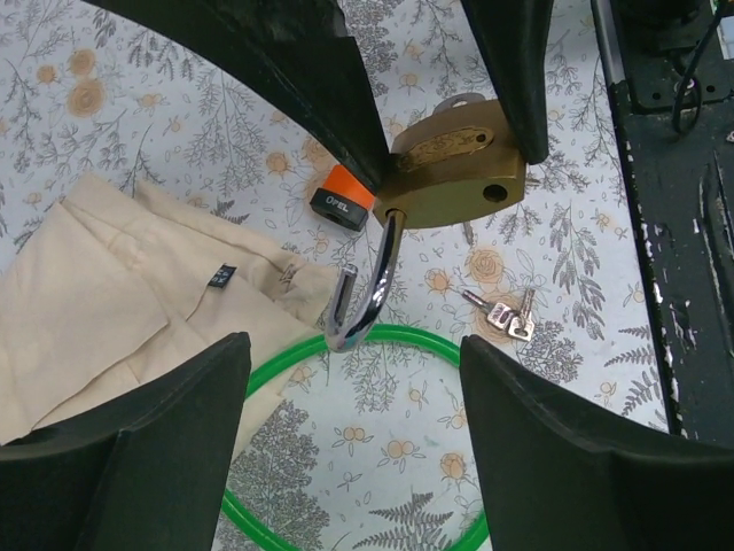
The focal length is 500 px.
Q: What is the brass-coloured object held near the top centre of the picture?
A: A padlock
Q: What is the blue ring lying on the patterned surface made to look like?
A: The ring isn't blue; it is a plain bright green hoop.
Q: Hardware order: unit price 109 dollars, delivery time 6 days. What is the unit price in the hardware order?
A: The unit price is 109 dollars.
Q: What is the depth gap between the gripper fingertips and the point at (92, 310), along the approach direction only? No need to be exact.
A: 14 cm
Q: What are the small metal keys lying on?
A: A white floral-patterned cloth
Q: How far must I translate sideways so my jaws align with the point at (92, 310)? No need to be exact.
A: left 20 cm
